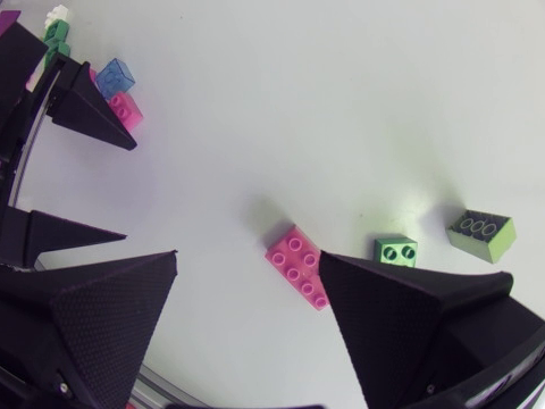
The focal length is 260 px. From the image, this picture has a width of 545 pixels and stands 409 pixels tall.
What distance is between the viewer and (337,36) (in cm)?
18.5

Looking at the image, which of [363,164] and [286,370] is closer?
[363,164]

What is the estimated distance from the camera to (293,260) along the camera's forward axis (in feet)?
0.608

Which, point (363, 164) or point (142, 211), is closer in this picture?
point (363, 164)

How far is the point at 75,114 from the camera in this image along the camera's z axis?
140 mm

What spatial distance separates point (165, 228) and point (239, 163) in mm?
88

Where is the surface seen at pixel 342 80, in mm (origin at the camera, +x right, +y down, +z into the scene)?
(59, -100, 189)

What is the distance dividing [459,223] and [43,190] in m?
0.449

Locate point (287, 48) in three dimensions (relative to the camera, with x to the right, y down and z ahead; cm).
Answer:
(1.5, -13.1, 19.0)

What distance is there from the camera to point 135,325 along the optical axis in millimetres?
73

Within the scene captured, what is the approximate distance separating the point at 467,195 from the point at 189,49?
0.287m

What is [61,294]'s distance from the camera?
0.038m

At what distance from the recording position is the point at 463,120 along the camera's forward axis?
0.592 feet

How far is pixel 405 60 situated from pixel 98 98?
252 mm

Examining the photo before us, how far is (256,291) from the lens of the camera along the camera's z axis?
0.691 feet

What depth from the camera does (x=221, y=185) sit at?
0.205m

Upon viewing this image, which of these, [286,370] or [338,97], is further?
[286,370]

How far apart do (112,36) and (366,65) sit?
0.268 meters

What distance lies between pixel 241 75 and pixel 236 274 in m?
0.167

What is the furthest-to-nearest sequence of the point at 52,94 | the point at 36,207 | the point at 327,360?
the point at 36,207
the point at 327,360
the point at 52,94

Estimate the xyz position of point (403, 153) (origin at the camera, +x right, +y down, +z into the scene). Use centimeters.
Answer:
(10.8, -4.0, 19.0)

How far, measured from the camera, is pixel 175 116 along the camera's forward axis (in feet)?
0.670

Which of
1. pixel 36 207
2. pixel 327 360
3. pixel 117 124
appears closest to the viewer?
pixel 117 124
